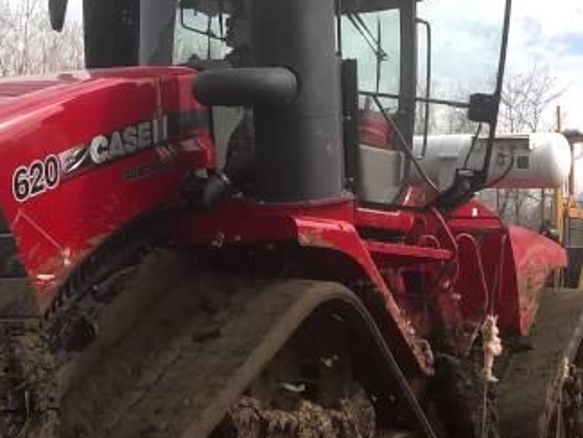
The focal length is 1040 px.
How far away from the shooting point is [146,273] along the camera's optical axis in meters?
4.35

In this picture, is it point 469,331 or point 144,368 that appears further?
point 469,331

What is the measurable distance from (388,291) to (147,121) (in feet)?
5.02

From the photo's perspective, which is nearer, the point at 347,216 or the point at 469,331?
the point at 347,216

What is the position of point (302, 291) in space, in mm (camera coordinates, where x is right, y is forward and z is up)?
(45, 4400, -309)

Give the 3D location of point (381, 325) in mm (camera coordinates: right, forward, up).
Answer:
(442, 5130, -528)

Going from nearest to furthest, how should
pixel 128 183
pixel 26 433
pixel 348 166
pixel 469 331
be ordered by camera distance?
pixel 26 433, pixel 128 183, pixel 348 166, pixel 469 331

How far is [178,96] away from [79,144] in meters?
0.77

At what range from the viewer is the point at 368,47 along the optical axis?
5.59 metres

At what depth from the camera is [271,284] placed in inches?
178

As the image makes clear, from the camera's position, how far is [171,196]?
4.61 metres

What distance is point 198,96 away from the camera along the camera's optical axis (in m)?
4.36

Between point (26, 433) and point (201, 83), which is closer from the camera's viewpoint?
point (26, 433)

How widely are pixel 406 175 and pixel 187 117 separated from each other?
157 cm

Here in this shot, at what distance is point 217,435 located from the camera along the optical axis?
13.4 ft

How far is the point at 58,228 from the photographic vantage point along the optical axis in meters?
3.90

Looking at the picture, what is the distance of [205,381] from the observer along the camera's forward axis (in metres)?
3.92

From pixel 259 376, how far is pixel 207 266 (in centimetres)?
58

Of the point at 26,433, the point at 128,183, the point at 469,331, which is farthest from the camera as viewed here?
the point at 469,331

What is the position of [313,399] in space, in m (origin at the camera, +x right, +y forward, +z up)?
(0.10, 4.78, -0.84)

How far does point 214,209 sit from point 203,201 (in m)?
0.09

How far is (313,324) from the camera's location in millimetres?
4805

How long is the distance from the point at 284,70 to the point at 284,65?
7 cm
